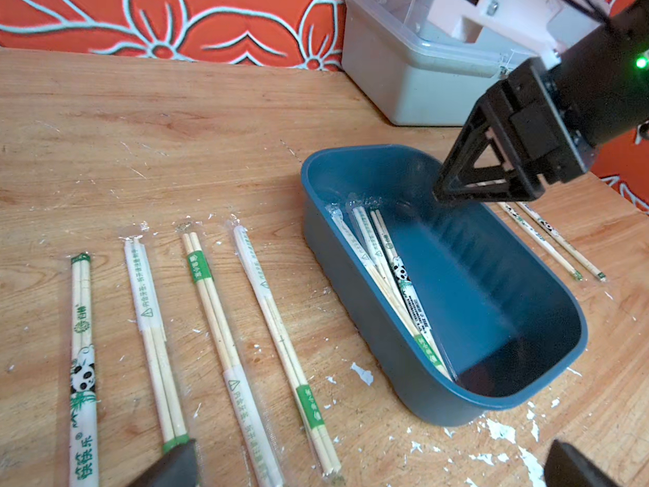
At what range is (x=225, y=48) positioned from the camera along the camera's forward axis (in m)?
0.536

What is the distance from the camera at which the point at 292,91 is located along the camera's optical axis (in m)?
0.522

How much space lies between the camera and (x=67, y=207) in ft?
0.986

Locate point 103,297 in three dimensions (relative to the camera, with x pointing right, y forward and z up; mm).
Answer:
(-146, 254, -35)

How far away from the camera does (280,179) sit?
0.380m

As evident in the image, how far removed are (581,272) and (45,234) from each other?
0.520 metres

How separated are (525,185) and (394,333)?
118mm

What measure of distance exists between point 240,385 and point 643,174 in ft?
2.548

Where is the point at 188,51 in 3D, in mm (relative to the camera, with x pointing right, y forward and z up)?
(-181, 519, 245)

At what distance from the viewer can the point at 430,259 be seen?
0.338m

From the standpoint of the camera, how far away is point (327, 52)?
0.603m

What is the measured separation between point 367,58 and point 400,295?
0.404 m

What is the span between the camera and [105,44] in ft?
1.564

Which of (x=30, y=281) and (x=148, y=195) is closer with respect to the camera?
(x=30, y=281)

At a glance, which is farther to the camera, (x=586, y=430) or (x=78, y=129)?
(x=78, y=129)

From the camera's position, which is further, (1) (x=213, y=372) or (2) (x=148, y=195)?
(2) (x=148, y=195)

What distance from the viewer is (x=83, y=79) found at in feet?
1.404

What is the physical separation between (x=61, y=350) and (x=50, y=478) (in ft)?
0.223

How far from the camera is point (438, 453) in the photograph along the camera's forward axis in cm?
21.9

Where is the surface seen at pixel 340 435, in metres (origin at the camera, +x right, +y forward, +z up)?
(0.011, 0.218, -0.115)

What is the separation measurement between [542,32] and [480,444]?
9.80 inches

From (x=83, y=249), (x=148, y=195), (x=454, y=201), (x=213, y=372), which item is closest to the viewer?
(x=213, y=372)

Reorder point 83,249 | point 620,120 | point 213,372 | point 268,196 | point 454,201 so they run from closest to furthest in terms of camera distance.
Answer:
point 620,120, point 213,372, point 454,201, point 83,249, point 268,196
